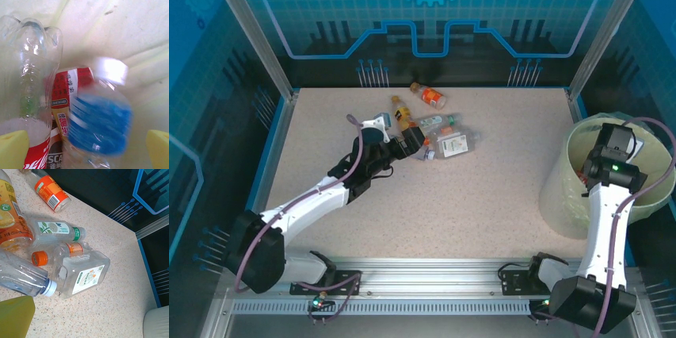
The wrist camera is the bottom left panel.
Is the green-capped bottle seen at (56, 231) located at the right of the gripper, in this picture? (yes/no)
no
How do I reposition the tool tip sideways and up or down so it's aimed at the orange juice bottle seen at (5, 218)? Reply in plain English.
Adjust 0.168 m to the left and 0.020 m up.
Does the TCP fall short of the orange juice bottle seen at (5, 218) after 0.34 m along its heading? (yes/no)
no
